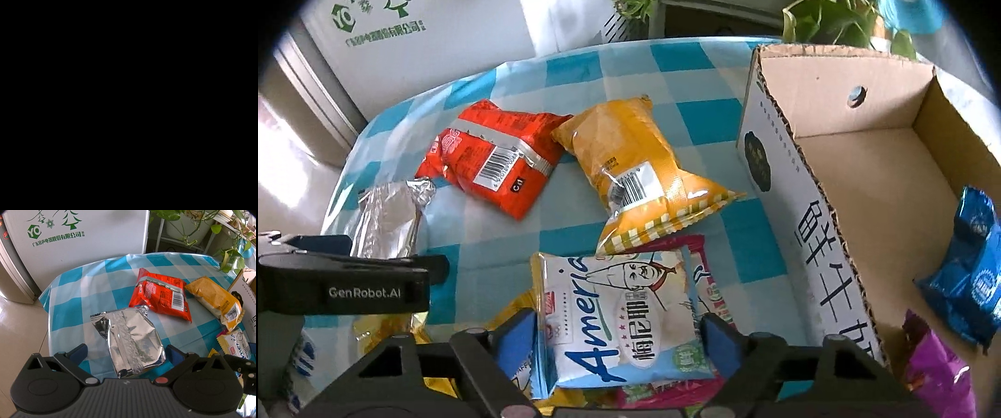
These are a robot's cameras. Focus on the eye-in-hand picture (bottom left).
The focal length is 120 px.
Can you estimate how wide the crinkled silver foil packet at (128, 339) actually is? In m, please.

0.055 m

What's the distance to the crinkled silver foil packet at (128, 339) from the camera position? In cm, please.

12.4 cm

